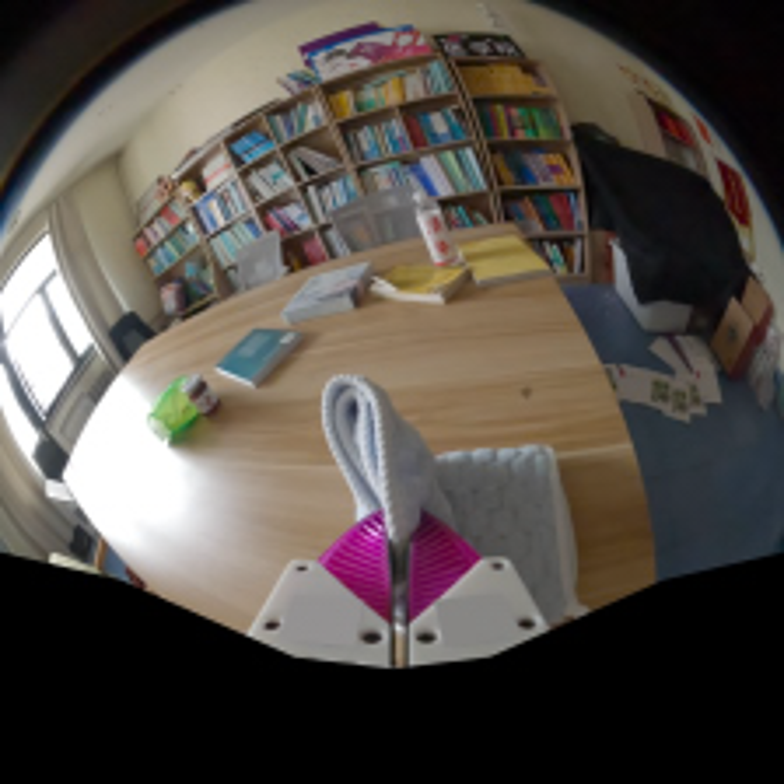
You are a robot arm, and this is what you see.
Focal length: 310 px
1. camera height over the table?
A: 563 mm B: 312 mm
B: 312 mm
